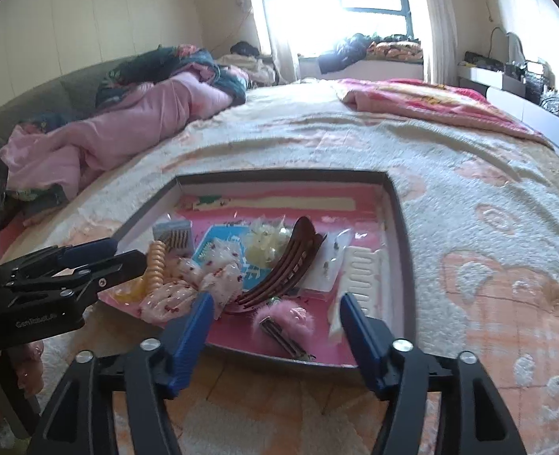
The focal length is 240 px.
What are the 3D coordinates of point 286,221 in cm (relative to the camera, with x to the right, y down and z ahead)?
(0.8, -0.6, 26.8)

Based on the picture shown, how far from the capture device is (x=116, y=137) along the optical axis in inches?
23.86

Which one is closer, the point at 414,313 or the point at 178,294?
the point at 414,313

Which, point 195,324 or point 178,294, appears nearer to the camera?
point 195,324

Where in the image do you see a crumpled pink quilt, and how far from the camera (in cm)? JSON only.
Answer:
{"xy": [128, 130], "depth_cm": 62.8}

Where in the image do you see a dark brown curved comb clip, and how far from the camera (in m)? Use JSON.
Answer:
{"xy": [286, 269], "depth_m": 0.190}

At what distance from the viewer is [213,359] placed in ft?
0.500

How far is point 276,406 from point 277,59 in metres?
2.643

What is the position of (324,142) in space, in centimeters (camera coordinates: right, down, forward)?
(8.9, -16.8, 45.4)

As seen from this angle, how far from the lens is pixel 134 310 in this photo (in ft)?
0.610

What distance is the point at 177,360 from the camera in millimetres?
68

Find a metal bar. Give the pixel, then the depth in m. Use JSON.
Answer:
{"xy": [284, 339], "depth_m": 0.134}

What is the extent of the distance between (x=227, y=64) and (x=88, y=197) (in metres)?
2.009

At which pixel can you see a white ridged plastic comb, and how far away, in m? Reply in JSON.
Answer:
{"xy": [361, 269], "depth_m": 0.153}

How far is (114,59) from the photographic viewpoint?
118.8cm

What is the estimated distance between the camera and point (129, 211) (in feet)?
1.285

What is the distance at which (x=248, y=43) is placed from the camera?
2083 mm

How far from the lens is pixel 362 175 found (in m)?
0.271

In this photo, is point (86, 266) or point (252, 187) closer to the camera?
point (86, 266)

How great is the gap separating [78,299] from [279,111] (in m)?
0.800

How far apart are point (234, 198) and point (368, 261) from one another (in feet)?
0.712
